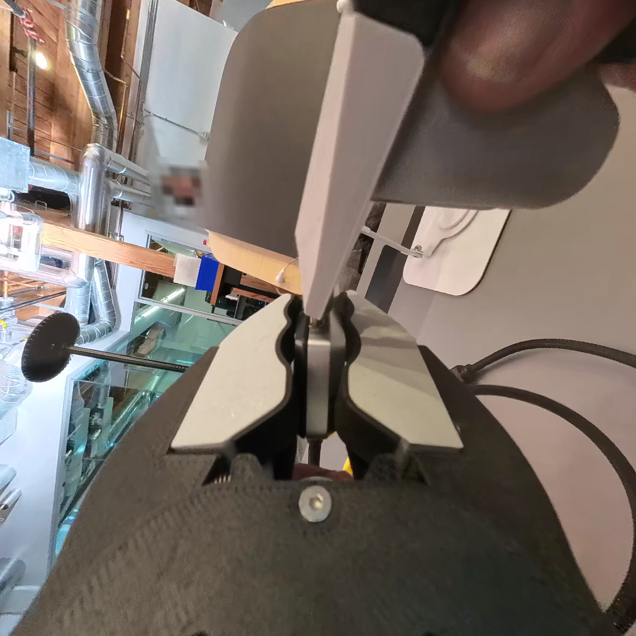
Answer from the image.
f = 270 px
Let me know the depth of the surface at (267, 201). Use inches. The surface at (267, 201) is at a depth of 13.5 in.
Kindly provide the distance between the surface at (597, 11) and the grey metal HDMI switch at (316, 378). Use inches. Straight-line distance, the surface at (597, 11) to the grey metal HDMI switch at (316, 378): 3.6 in.
Camera-to-grey metal HDMI switch at (316, 378) range (inches)? The grey metal HDMI switch at (316, 378) sits 3.5 in from the camera.
I need to know which of the surface at (597, 11) and the surface at (579, 548) is farther from the camera. Of the pair the surface at (597, 11) and the surface at (579, 548), the one farther out is the surface at (579, 548).
